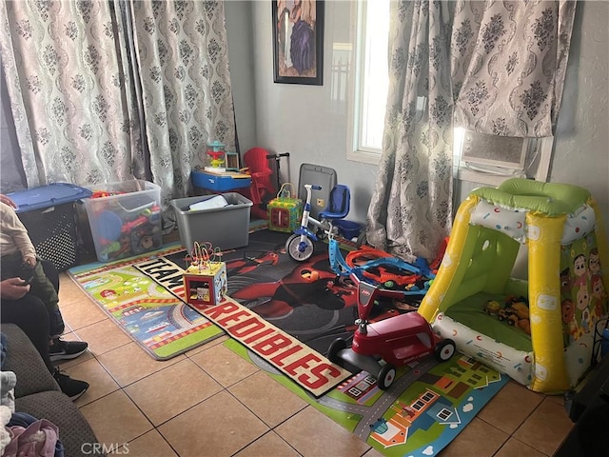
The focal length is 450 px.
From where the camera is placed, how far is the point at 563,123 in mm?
2320

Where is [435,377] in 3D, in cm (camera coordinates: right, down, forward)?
(57, 65, 197)

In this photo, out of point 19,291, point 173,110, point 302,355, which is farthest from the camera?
point 173,110

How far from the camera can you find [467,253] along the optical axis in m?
2.11

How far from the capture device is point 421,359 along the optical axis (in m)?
2.05

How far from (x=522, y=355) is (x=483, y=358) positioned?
18 centimetres

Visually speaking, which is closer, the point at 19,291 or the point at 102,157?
the point at 19,291

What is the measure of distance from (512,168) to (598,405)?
1605mm

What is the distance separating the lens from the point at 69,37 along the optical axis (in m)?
2.97

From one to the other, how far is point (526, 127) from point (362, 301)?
1.25 metres

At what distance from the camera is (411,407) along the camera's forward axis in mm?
1793

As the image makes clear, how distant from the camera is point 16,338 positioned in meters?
1.54

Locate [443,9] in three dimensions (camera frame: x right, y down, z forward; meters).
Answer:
(0.80, -1.26, 2.60)

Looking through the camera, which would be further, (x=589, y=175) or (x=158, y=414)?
(x=589, y=175)

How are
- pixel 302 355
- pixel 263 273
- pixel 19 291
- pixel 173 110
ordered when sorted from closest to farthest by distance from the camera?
1. pixel 19 291
2. pixel 302 355
3. pixel 263 273
4. pixel 173 110

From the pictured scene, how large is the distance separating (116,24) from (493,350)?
3.12 meters

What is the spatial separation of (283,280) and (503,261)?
130 cm

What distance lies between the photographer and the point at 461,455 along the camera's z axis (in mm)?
1585

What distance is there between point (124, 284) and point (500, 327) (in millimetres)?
2177

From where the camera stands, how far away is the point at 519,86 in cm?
232

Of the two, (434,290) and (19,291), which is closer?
(19,291)

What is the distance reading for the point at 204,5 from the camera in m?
3.52

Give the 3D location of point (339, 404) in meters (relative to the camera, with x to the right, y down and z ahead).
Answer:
(0.14, 0.70, 1.82)
